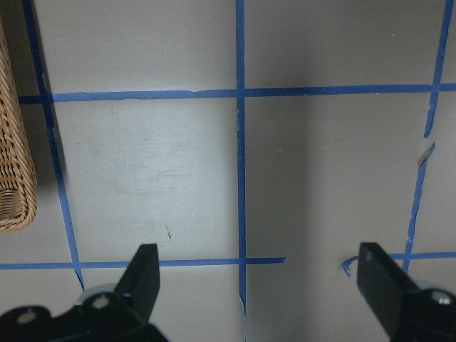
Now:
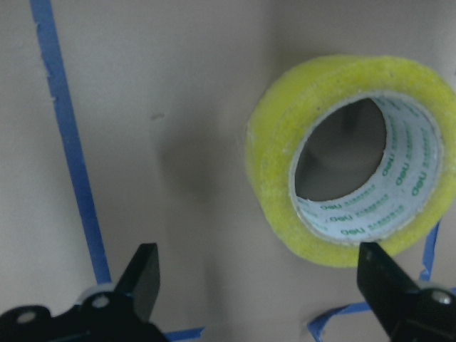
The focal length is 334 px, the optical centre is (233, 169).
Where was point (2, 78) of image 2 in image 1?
[219, 130]
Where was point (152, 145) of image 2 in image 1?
[275, 162]
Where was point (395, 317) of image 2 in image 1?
on the gripper
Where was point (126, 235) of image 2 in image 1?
[256, 203]
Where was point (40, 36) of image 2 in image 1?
[238, 114]
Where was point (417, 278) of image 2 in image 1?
[405, 244]
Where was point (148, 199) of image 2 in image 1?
[269, 187]
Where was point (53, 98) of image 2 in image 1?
[237, 139]
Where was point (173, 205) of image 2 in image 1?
[280, 191]
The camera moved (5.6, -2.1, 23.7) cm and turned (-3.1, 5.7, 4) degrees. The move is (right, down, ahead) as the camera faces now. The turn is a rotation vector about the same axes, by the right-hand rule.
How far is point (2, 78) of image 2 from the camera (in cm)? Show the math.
Match in image 1: (219, 130)
Lens distortion: small
With the camera's turn undone = (219, 130) rotated by (3.1, -5.7, -4) degrees = (182, 113)
Parallax in x = 182 − 2 = 180 px
Pixels from centre = 182 − 233 = -51 px
Depth = (focal length × move right − pixels from centre × move ahead) / parallax = (334 × 5.6 − (-51) × 23.7) / 180 = (1870.4 − (-1208.7)) / 180 = 3079.1 / 180 = 17.1 cm
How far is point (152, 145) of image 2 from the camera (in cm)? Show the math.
Match in image 1: (275, 162)
Lens distortion: small
With the camera's turn undone = (275, 162) rotated by (3.1, -5.7, -4) degrees = (240, 142)
Parallax in x = 240 − 152 = 88 px
Pixels from centre = 240 − 233 = 7 px
Depth = (focal length × move right − pixels from centre × move ahead) / parallax = (334 × 5.6 − 7 × 23.7) / 88 = (1870.4 − 165.9) / 88 = 1704.5 / 88 = 19.4 cm
